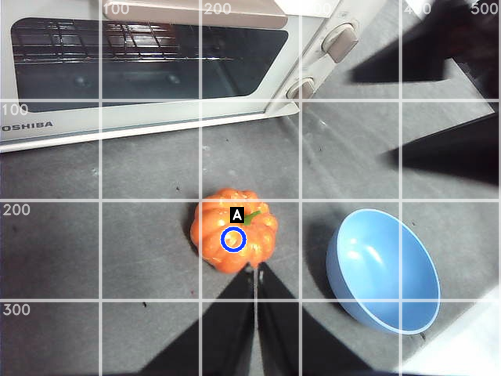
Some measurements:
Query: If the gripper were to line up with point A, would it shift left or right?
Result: left
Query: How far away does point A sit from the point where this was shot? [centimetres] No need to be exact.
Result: 32
